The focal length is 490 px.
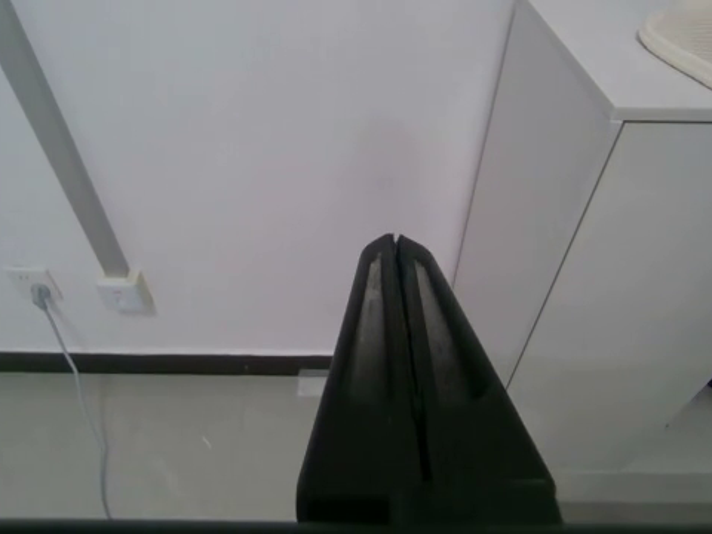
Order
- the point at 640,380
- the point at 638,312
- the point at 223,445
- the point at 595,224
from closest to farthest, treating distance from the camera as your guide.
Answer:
the point at 595,224, the point at 638,312, the point at 640,380, the point at 223,445

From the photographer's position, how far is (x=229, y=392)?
44.73 inches

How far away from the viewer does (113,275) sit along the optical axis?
90.7cm

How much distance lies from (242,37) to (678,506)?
47.30 inches

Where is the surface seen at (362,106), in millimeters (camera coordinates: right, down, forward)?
(9, -227, 689)

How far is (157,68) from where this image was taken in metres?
0.650

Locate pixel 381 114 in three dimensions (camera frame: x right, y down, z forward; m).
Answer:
(0.037, -0.217, 0.697)

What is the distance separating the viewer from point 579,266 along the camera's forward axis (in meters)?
0.468

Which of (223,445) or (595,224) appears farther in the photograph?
(223,445)

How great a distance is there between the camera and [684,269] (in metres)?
0.474

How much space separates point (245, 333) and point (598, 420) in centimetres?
70.4

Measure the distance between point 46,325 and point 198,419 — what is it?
15.08 inches

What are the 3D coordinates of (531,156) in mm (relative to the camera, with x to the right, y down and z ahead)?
(196, -123, 541)

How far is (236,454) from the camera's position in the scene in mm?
1043

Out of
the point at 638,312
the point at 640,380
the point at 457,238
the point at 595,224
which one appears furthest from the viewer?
the point at 457,238

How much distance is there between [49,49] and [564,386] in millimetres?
806

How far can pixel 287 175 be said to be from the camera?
0.772 m

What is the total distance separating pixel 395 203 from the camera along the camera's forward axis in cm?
81.2

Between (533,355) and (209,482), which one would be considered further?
(209,482)

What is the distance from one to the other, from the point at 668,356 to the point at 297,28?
62.1 cm

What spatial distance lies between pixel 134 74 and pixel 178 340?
610mm

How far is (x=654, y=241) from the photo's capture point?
0.444 m

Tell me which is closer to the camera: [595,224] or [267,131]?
[595,224]
